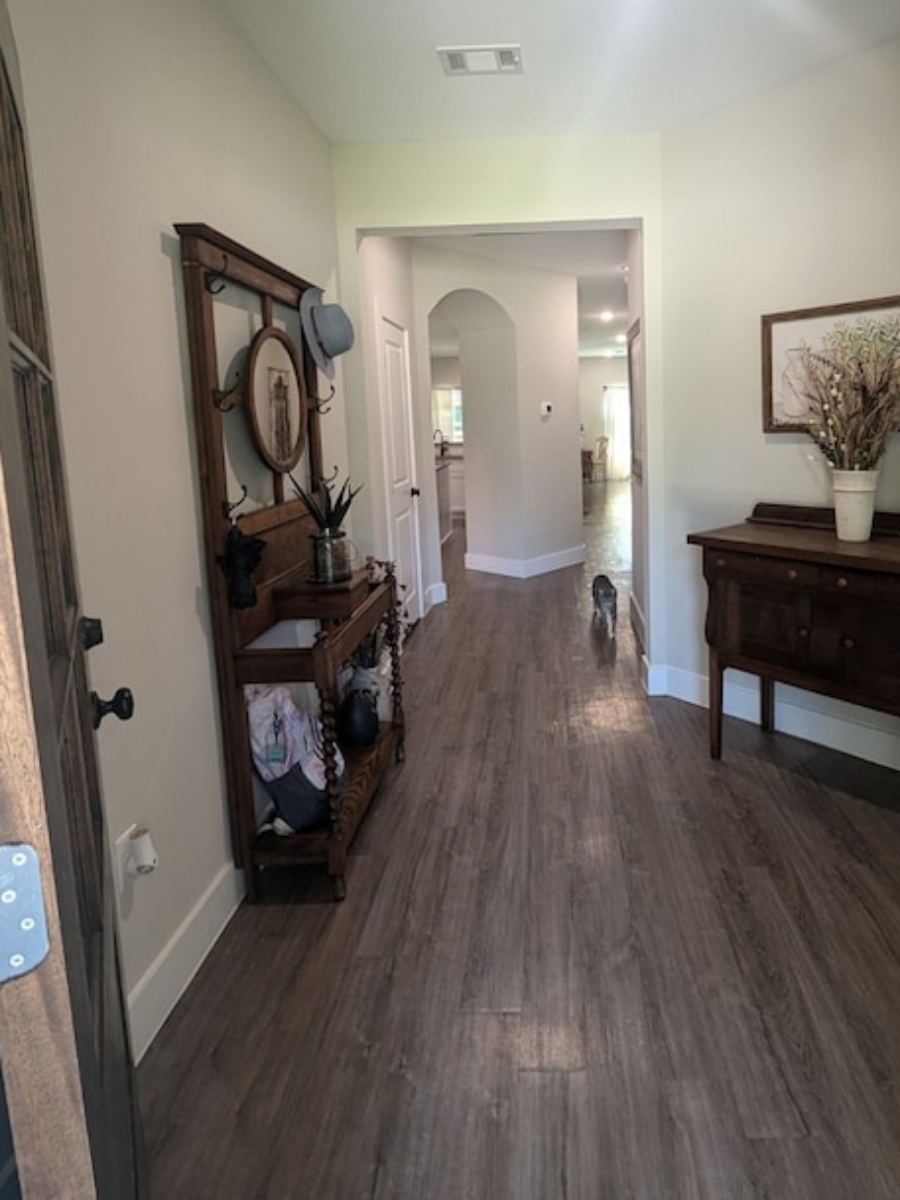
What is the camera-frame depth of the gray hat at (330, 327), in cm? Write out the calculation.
Edges: (301, 296), (332, 375)
Real span across the line of sight ≈ 32.7 cm
Span in the image = √((332 − 301)² + (375 − 296)²) = 85 px
Focal length ≈ 680 px
Distance from the camera = focal length × real span ÷ span in the image = 680 × 32.7 ÷ 85 = 261.6 cm
